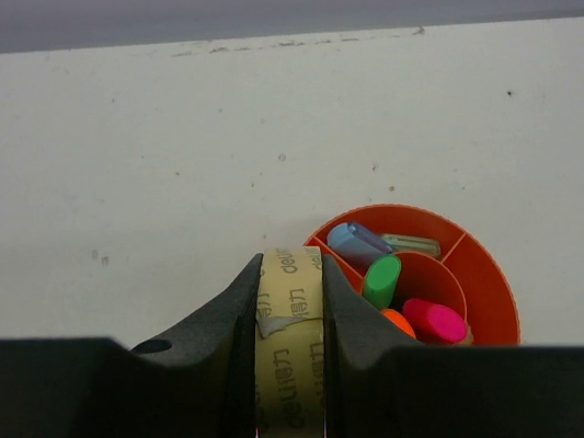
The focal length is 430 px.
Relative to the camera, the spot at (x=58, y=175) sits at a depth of 39.6 centimeters.
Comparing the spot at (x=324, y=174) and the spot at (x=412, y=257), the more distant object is the spot at (x=324, y=174).
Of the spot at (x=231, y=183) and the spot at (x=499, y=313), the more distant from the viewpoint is the spot at (x=231, y=183).
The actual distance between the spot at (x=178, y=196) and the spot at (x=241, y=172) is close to 6.1 centimeters.
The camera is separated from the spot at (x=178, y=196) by 39.0 centimeters.
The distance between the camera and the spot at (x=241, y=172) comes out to 40.3 centimeters.
